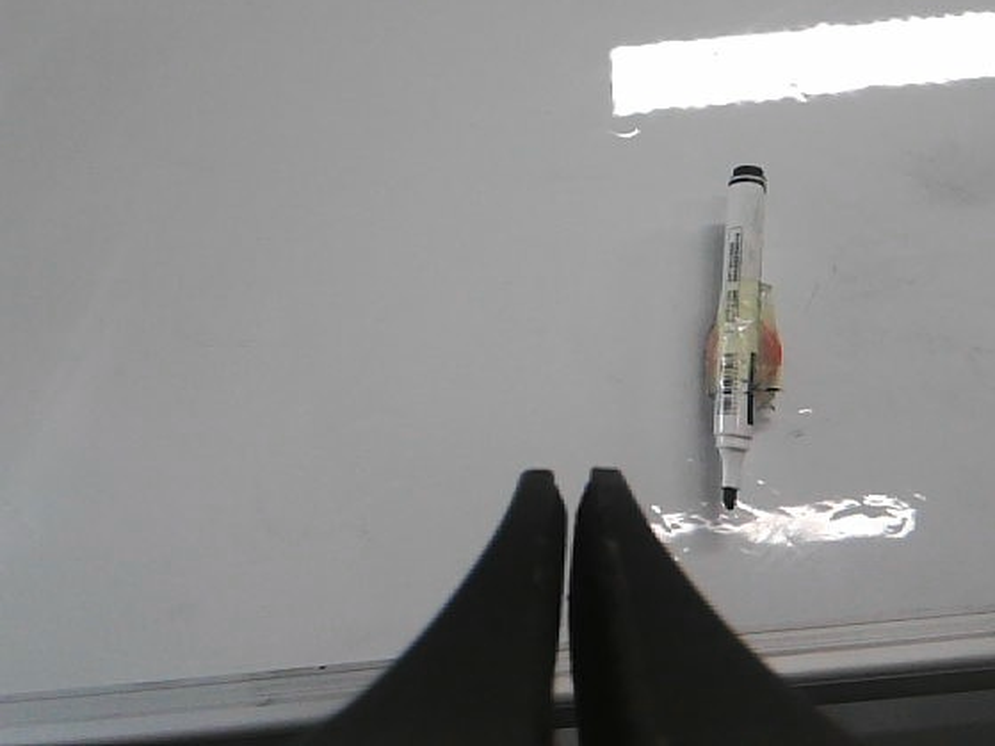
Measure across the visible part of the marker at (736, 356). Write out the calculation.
Physical span ≈ 13.6 cm
Endpoints: (730, 508), (745, 166)
Span in the image = √((745 - 730)² + (508 - 166)²) = 342 px
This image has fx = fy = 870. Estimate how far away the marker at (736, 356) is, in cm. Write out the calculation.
Depth = focal length · physical span / span in the image = 870 · 13.6 / 342 = 34.6 cm
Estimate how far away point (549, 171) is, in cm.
39.0
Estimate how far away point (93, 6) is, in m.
0.419
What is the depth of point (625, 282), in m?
0.371
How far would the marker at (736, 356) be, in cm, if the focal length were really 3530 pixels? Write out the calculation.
Depth = focal length · physical span / span in the image = 3530 · 13.6 / 342 = 140.4 cm
